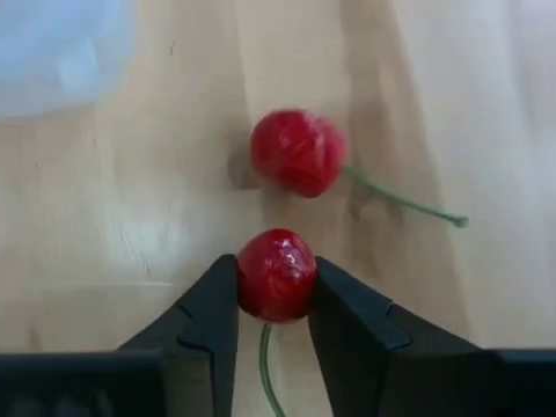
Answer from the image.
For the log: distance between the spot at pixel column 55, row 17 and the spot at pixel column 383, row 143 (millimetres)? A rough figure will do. It's about 116 mm.
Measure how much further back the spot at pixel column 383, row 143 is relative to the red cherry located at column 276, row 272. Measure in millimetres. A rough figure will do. 36 mm farther.
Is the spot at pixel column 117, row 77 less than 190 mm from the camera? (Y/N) Y.
